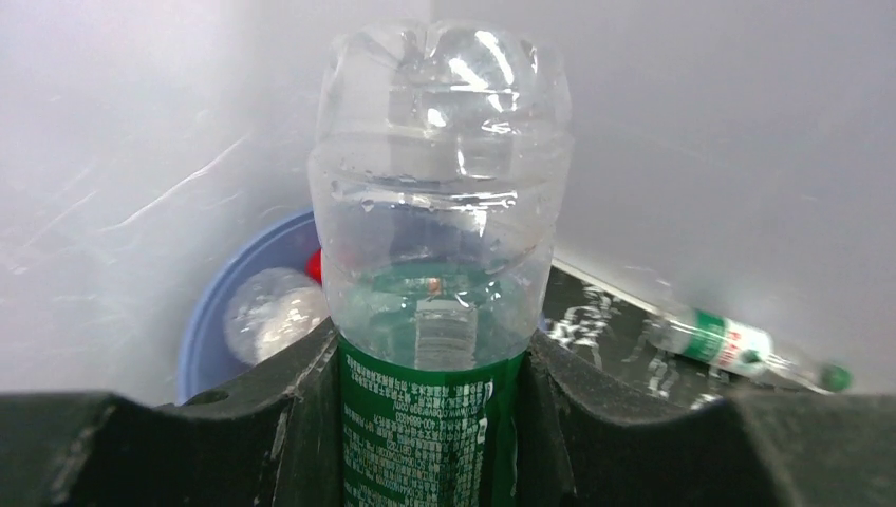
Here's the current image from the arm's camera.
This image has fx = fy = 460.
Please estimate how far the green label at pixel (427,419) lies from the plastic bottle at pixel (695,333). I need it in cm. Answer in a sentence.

A straight line from the green label at pixel (427,419) to the plastic bottle at pixel (695,333) would be 55.5 cm long.

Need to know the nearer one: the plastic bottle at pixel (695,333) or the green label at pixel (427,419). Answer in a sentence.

Checking the plastic bottle at pixel (695,333) against the green label at pixel (427,419), the one with less depth is the green label.

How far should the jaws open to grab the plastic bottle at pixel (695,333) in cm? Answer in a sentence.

The physical width of the plastic bottle at pixel (695,333) comes out to 5.8 cm.

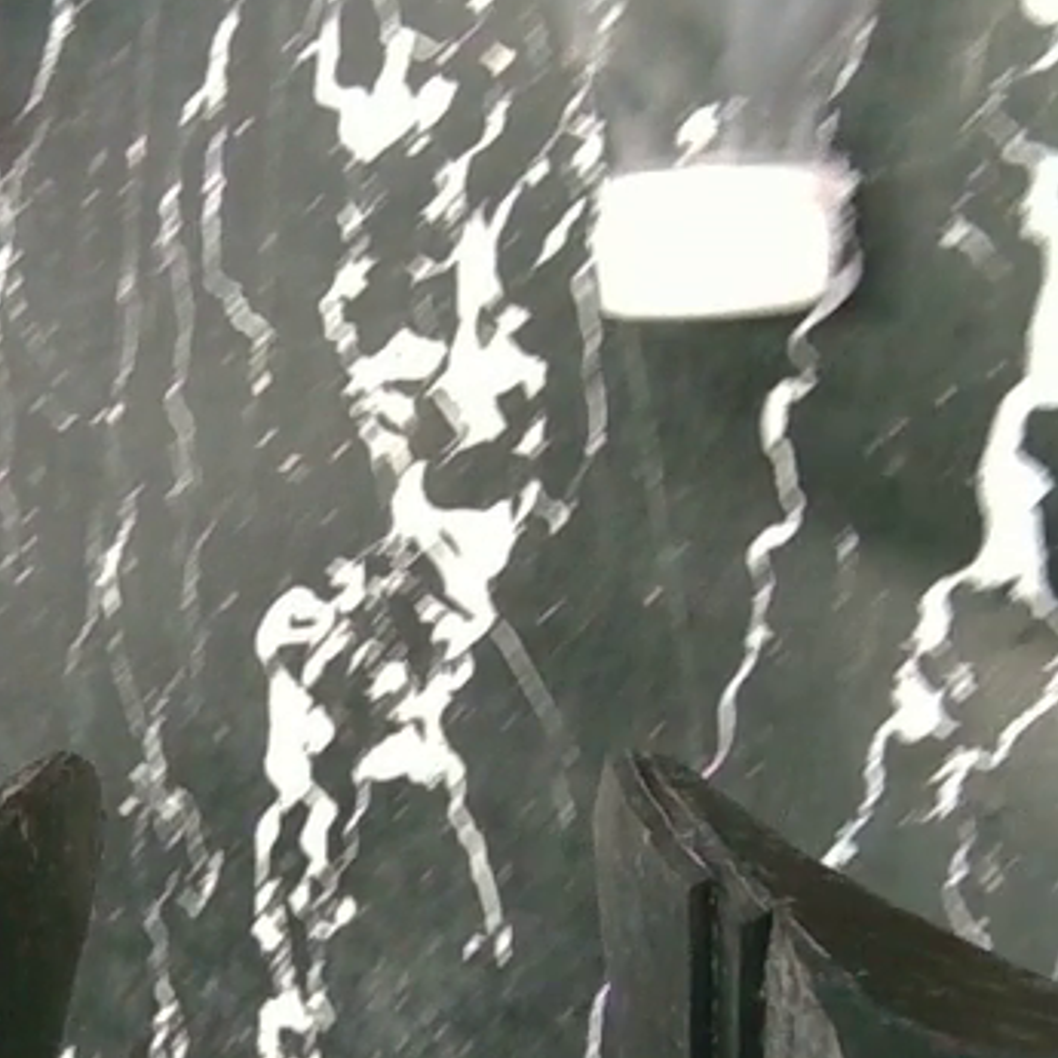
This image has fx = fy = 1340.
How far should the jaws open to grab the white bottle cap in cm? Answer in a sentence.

The physical width of the white bottle cap comes out to 2.0 cm.

